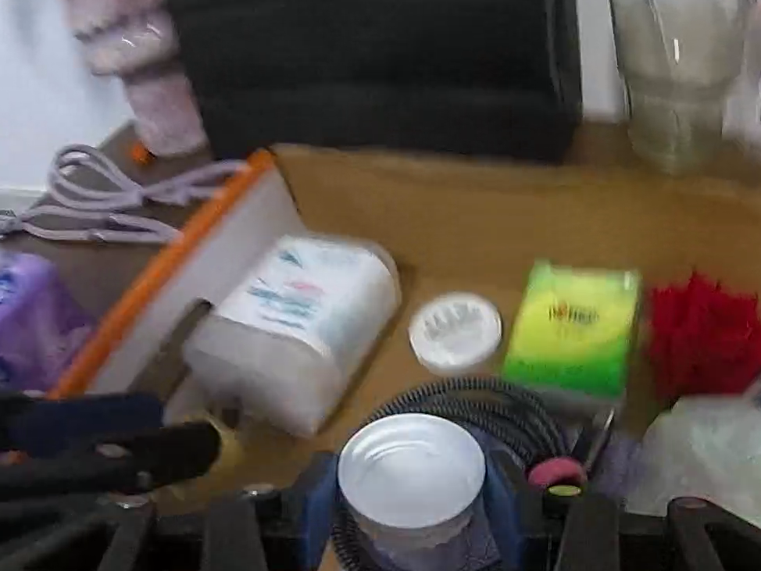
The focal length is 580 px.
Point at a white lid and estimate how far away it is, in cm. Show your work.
Location: (455, 330)
Opposite edges: (414, 350), (499, 313)
Size in the image = √((499 − 414)² + (350 − 313)²) = 93 px
Real size ≈ 4.1 cm
Depth = focal length × real size / size in the image = 580 × 4.1 / 93 = 25.6 cm
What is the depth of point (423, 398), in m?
0.226
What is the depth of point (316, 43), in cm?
31.6
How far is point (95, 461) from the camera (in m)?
0.125
